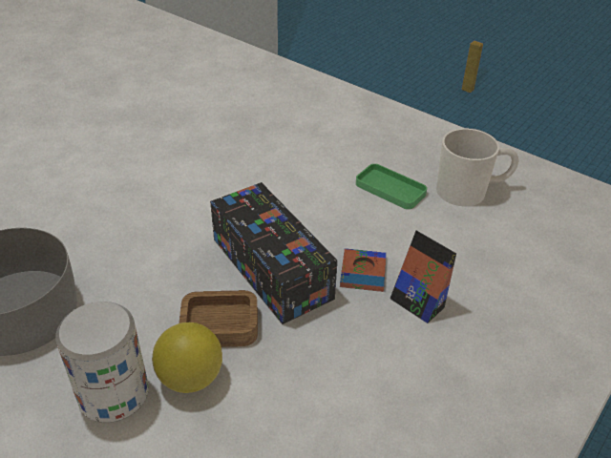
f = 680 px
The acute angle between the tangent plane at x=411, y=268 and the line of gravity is 21 deg.
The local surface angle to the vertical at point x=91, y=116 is 90 deg.
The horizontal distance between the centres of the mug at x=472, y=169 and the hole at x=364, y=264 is 226 millimetres.
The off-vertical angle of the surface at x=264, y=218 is 90 deg.
